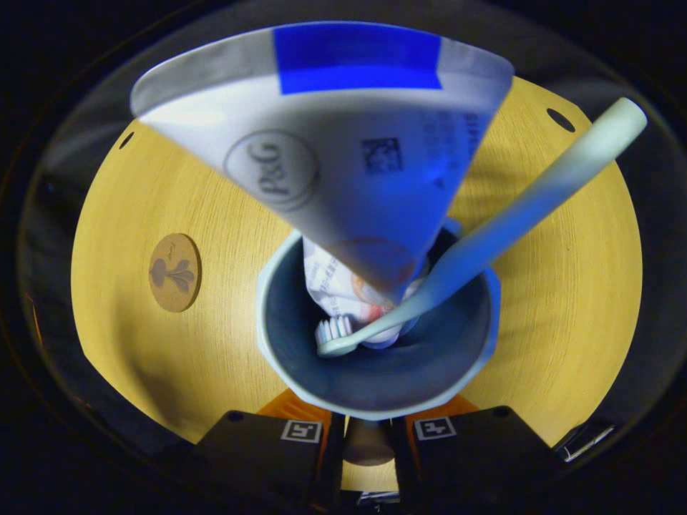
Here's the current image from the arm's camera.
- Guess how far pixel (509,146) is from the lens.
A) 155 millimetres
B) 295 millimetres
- A
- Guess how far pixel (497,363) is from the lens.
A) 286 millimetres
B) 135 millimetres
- B
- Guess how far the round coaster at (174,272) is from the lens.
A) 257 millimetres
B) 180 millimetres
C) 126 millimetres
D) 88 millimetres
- B
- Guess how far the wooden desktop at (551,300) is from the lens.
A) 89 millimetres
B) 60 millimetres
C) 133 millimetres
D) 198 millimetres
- C
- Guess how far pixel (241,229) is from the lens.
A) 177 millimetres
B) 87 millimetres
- A
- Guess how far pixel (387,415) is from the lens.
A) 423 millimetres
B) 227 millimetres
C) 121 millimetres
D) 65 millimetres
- D
